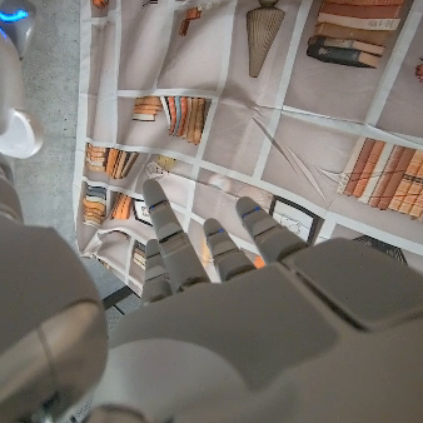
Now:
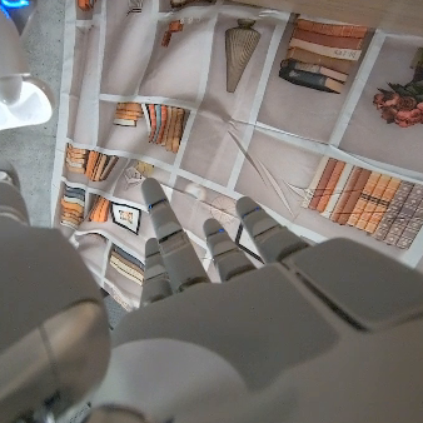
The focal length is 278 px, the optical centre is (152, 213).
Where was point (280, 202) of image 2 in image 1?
[312, 188]
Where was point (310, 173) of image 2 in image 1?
[345, 156]
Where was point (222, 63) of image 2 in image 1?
[244, 47]
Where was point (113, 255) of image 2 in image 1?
[136, 253]
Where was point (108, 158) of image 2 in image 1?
[128, 154]
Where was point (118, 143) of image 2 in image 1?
[138, 138]
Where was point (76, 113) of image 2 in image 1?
[95, 111]
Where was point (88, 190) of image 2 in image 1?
[109, 188]
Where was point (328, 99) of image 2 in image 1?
[363, 75]
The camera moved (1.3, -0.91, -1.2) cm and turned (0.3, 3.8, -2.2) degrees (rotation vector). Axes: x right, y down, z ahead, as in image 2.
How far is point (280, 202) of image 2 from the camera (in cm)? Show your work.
Same point in image 1: (312, 188)
Lens distortion: small
With the camera's turn undone = (312, 188) rotated by (-0.3, -3.8, 2.2) degrees = (289, 196)
Parallax in x = 289 - 280 = 9 px, too small to triangulate
Depth by eye: about 60.9 cm
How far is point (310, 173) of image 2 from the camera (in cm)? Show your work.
Same point in image 1: (345, 156)
Lens distortion: small, but non-square pixels can throw off triangulation
Depth by eye: about 56.7 cm
